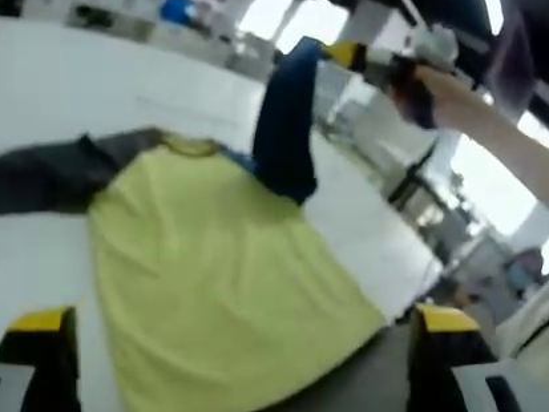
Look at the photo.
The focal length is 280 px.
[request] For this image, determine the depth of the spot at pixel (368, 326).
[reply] The depth is 36.9 centimeters.
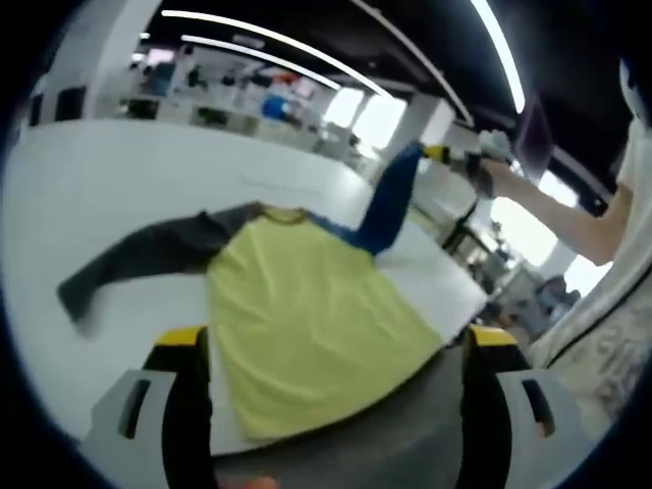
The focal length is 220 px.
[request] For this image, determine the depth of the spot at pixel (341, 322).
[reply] The depth is 30.8 centimeters.
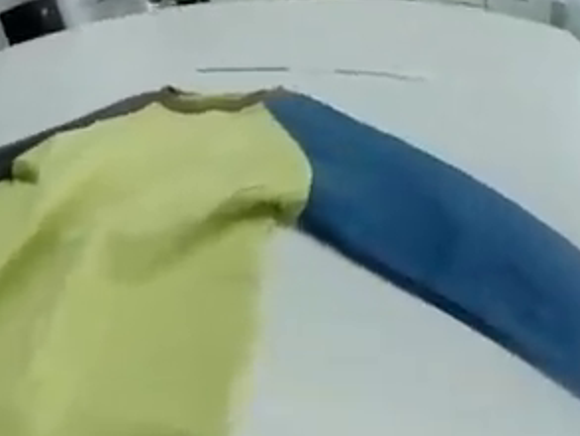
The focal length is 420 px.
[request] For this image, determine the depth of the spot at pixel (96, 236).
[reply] The depth is 22.0 centimeters.
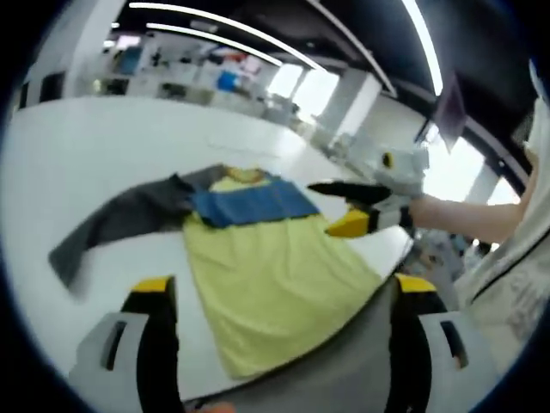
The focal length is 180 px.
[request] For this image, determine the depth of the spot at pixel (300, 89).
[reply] The depth is 554.7 centimeters.
